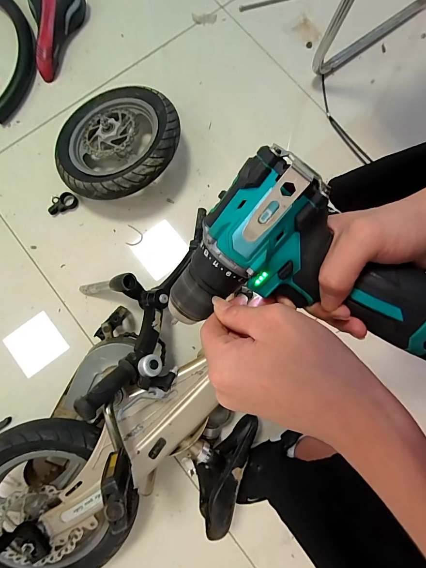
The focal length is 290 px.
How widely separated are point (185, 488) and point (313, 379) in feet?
1.950

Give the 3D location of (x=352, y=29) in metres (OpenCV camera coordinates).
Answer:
(0.447, -0.814, 0.928)

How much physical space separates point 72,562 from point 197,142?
2.910ft

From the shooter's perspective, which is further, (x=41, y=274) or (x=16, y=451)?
(x=41, y=274)

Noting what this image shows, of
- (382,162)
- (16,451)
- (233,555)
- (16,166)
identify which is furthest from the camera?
(16,166)

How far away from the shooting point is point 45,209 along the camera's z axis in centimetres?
68.8

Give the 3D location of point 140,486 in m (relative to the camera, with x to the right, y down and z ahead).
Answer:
(-0.121, 0.338, 0.484)

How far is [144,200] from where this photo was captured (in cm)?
69.4

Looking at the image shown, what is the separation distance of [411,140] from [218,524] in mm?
1027

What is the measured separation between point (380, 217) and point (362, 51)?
896mm

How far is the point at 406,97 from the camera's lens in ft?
2.539

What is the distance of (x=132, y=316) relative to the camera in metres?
0.653

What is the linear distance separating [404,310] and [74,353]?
62.2 centimetres

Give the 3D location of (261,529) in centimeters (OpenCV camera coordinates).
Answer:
(9.8, 50.0, 59.2)

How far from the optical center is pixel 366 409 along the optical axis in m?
0.140

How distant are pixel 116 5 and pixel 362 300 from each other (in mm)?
1336

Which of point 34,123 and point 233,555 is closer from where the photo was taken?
point 233,555

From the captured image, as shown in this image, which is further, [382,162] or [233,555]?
[233,555]

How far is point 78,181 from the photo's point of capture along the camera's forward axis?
606 millimetres

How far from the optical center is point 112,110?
643mm

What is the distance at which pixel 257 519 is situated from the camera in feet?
1.955

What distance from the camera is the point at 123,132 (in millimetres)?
627

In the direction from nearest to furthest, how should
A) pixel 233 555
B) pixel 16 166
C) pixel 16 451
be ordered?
pixel 16 451 < pixel 233 555 < pixel 16 166
